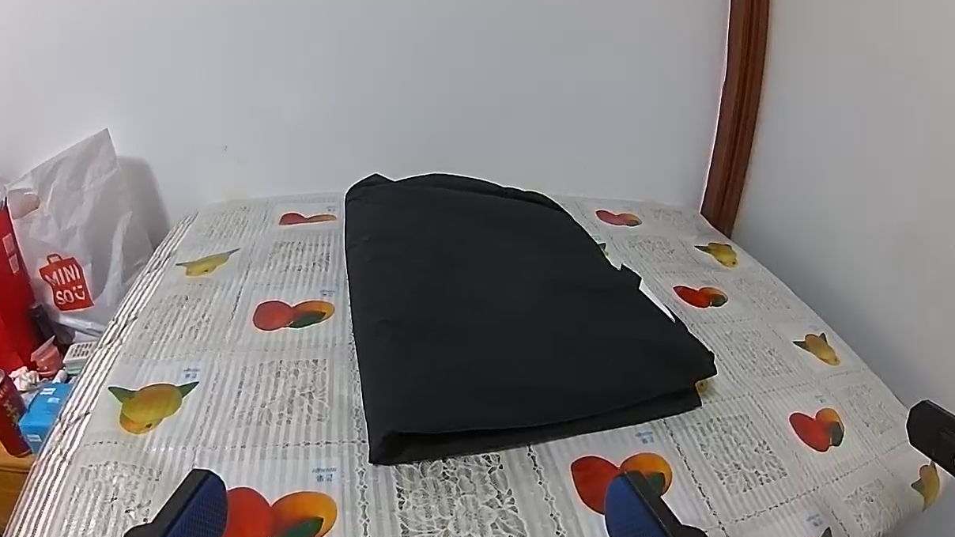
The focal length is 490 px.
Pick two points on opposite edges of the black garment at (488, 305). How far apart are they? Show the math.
Real span ≈ 25.7 cm
Edges: (352, 323), (638, 287)
Apparent span = √((638 − 352)² + (323 − 287)²) = 288 px
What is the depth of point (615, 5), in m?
0.602
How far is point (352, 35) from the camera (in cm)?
61.4
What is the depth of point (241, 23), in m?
0.579
